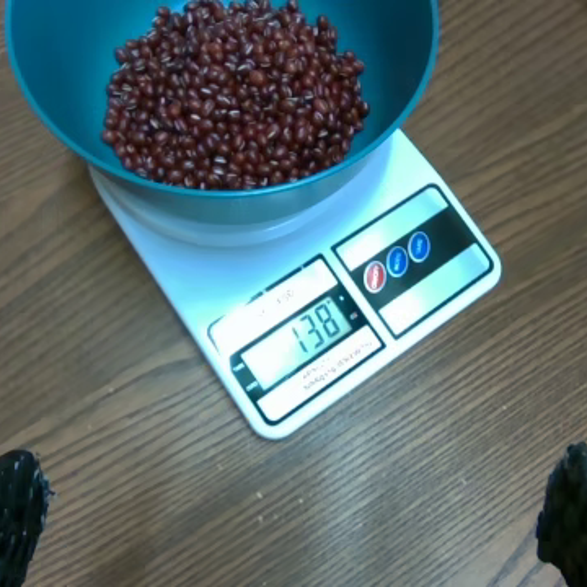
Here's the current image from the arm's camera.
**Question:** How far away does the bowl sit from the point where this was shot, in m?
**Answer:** Looks like 0.226 metres.

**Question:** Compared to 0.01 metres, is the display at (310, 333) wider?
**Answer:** yes

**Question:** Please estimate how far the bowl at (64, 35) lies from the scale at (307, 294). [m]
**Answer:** Just about 0.156 metres.

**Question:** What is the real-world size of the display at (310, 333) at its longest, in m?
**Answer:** I make the display at (310, 333) about 0.051 metres.

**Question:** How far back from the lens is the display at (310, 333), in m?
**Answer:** 0.254 metres from the camera.

